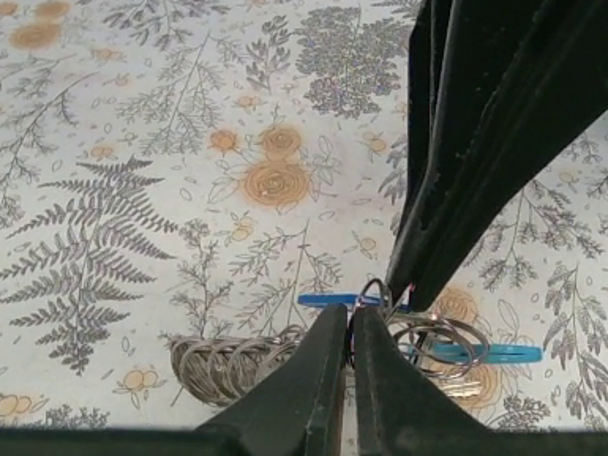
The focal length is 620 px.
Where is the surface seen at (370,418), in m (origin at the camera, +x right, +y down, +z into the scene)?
(0.009, 0.025, 0.080)

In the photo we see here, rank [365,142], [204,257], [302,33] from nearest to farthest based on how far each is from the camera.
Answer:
1. [204,257]
2. [365,142]
3. [302,33]

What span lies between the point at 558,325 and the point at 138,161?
283 millimetres

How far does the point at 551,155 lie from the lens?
12.3cm

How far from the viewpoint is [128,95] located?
1.533 ft

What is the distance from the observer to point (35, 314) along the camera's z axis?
0.342 meters

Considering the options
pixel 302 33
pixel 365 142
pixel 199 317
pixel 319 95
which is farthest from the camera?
pixel 302 33

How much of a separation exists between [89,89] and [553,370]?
1.238 ft

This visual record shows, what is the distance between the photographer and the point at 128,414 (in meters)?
0.302

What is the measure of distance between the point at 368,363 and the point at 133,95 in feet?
1.335

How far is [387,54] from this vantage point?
498 mm

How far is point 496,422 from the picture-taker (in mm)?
291

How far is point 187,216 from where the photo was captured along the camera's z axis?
1.265 feet

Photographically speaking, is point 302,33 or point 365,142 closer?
point 365,142

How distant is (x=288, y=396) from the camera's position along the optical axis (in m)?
0.090

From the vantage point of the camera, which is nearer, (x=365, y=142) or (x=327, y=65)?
(x=365, y=142)

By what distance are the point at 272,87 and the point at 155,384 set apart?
24.8 centimetres

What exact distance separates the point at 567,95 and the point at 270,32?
437 mm

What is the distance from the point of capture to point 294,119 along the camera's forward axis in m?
0.446

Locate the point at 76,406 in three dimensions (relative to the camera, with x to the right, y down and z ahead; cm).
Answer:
(-10.9, 8.6, 30.6)

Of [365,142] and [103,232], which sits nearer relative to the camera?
[103,232]

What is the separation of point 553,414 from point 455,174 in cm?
21.1

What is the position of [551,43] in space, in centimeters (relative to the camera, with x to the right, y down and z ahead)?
(4.6, -3.4, 11.1)
